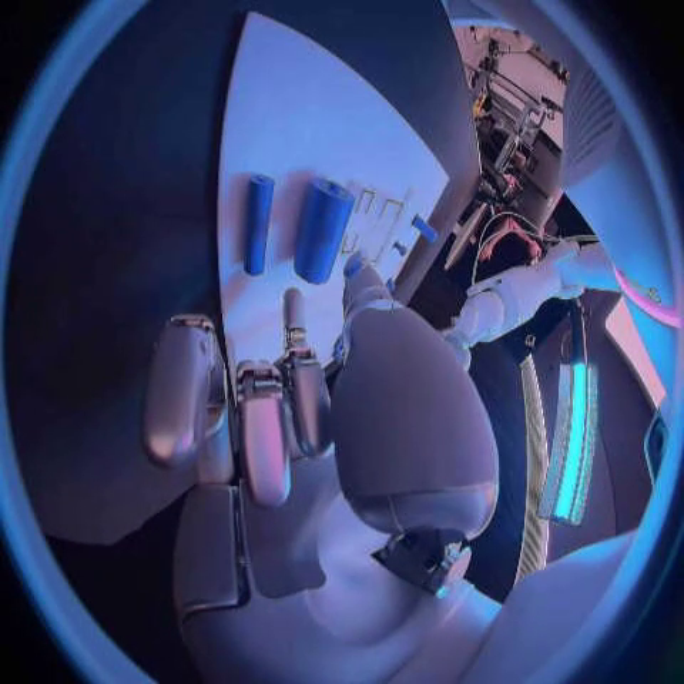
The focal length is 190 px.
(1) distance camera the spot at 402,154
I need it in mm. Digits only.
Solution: 158
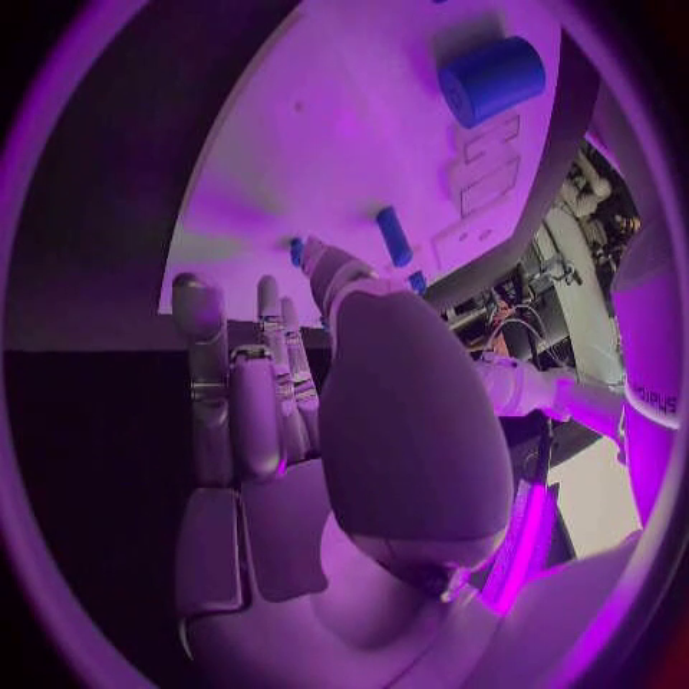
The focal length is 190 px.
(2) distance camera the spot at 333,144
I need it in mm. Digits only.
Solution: 86
